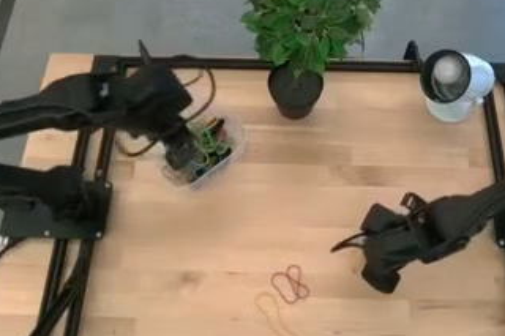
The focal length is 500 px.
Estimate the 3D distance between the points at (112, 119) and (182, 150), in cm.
13.3
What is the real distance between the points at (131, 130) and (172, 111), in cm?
7.3
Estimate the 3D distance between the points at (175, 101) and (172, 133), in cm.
6.9
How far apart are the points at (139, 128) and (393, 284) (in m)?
0.505
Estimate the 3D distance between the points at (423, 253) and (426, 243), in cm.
1.5
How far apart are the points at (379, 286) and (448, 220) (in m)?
0.208
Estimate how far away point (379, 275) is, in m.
0.874
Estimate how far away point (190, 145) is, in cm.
82.7
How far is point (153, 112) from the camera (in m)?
0.809
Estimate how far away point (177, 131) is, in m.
0.851
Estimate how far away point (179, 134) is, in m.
0.849
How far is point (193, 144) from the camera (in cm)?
83.1
